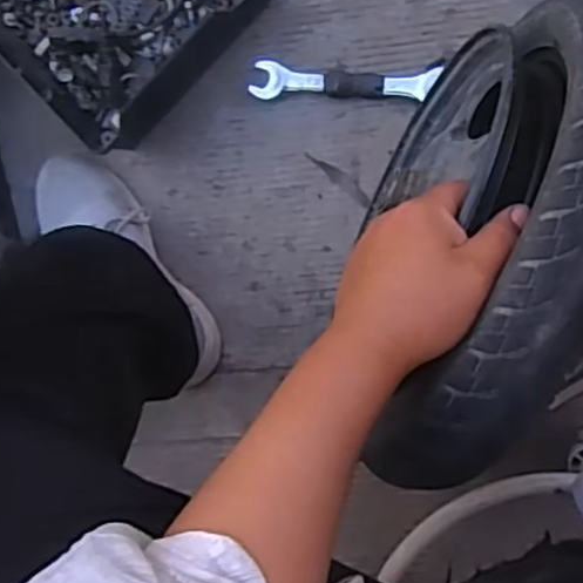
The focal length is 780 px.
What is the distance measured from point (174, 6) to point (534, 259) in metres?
0.499

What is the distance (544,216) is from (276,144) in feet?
1.366

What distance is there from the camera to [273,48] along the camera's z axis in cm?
73.2

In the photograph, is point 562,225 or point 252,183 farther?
point 252,183

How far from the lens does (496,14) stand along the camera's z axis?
0.685 metres

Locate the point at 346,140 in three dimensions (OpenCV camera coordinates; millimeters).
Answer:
(53, -146, 732)

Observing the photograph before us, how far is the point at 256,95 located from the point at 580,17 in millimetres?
362

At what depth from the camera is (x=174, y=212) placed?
0.780 m

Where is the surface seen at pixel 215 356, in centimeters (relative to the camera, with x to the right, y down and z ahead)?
(-6.9, 5.7, 76.2)

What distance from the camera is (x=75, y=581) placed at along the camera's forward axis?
318 mm

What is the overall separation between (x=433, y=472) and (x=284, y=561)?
0.137 meters

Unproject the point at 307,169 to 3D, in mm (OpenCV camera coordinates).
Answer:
(16, -118, 741)

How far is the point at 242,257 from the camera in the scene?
0.767m

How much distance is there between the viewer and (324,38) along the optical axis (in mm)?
723

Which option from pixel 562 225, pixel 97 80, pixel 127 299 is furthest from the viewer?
pixel 97 80

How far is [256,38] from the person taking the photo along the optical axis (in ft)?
2.413

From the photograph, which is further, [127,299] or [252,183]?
[252,183]

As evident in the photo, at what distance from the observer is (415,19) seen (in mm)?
701

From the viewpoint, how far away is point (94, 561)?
1.056ft

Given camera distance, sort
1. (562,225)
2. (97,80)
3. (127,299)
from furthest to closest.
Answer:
(97,80)
(127,299)
(562,225)

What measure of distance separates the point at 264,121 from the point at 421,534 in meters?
0.396

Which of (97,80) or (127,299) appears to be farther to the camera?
(97,80)

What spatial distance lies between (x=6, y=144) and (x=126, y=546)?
1.963 ft
